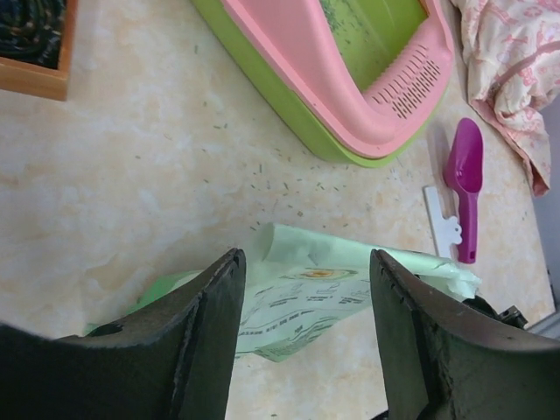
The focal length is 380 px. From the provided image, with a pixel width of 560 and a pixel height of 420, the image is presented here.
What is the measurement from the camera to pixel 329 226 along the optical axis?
48.3cm

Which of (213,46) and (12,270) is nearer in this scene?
(12,270)

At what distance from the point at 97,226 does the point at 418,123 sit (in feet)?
1.220

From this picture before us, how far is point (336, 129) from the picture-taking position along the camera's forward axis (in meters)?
0.391

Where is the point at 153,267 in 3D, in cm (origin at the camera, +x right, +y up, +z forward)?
(-12.2, -5.5, 37.5)

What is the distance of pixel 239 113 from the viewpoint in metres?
0.444

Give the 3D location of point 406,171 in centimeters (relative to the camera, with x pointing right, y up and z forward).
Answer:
(19.5, 6.0, 56.8)

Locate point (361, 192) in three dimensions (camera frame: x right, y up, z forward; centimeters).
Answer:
(11.4, 2.5, 51.8)

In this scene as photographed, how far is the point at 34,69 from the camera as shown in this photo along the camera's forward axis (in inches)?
12.09

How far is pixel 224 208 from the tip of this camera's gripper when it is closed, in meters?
0.280

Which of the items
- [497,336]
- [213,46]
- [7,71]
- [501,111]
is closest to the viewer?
[497,336]

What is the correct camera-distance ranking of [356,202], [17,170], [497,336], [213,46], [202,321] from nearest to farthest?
[497,336] < [202,321] < [17,170] < [213,46] < [356,202]

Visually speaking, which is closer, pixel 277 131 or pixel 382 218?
pixel 277 131

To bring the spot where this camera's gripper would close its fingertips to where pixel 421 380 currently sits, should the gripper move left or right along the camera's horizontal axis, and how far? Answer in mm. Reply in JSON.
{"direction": "right", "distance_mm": 20}

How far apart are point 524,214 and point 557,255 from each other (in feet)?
0.530

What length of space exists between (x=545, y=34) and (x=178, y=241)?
0.699 metres

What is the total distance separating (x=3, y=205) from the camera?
1.070 feet

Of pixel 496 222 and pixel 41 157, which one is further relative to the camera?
pixel 496 222

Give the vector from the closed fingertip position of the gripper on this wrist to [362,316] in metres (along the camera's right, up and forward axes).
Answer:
(0.098, -0.120, 0.339)

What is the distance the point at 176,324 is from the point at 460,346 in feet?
0.176

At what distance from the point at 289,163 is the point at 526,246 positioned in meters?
0.544

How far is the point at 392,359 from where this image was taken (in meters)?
0.108

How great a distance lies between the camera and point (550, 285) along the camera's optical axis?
28.75 inches

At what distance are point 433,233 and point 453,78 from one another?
0.299 metres

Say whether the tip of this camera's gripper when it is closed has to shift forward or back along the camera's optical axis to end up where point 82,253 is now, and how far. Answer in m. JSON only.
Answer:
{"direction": "forward", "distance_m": 0.199}

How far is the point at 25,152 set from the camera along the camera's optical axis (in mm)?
339

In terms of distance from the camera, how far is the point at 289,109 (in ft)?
1.407
